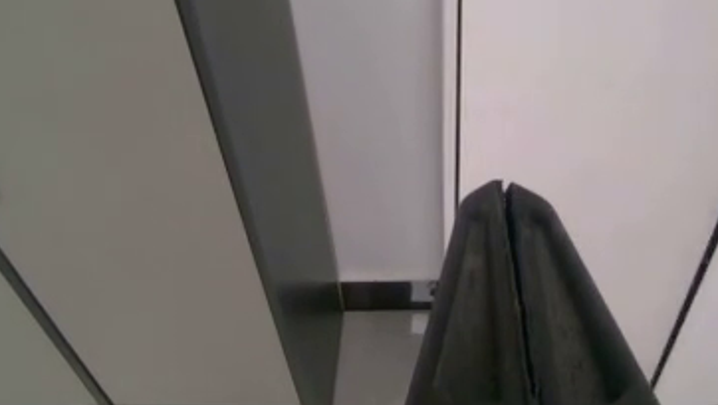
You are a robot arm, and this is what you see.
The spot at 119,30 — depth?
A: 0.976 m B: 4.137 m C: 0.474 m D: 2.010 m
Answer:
C
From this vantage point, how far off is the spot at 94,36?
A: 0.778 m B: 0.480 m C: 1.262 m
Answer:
B
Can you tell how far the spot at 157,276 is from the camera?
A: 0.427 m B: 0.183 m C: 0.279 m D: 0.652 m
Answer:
D
